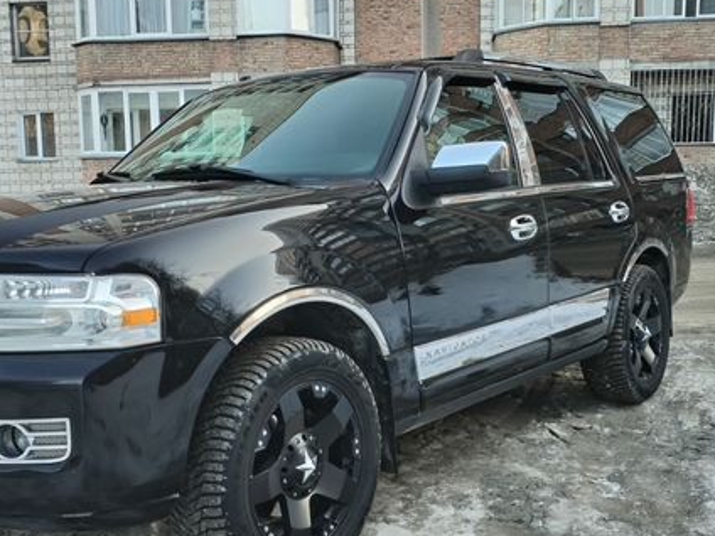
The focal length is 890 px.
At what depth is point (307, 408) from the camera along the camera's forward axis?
304cm

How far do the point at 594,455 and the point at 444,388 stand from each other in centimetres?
119

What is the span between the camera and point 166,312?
261cm

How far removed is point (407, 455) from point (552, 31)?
20.5m

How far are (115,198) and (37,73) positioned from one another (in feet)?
78.8

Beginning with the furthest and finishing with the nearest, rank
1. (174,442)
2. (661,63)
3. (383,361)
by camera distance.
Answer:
(661,63), (383,361), (174,442)

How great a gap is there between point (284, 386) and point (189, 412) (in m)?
0.36

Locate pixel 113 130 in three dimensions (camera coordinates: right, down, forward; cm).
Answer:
(-652, -367, 2367)

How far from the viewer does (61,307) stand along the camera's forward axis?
99.4 inches

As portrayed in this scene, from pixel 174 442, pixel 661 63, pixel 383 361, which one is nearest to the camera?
pixel 174 442

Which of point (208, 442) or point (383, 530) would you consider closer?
point (208, 442)

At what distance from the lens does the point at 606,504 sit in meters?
3.80

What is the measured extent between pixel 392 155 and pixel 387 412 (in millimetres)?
1016

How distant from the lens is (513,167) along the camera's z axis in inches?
165

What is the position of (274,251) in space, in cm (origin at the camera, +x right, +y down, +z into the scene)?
(-28, -5, 296)

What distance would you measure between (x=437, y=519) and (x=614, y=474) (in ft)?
3.36

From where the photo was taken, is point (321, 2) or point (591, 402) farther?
point (321, 2)

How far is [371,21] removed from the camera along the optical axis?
25.4m

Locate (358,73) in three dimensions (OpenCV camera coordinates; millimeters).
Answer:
(2, -887, 4077)

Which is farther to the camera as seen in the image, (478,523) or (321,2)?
(321,2)

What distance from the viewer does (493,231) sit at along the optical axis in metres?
3.89

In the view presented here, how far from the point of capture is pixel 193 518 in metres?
2.72

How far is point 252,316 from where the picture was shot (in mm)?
2841
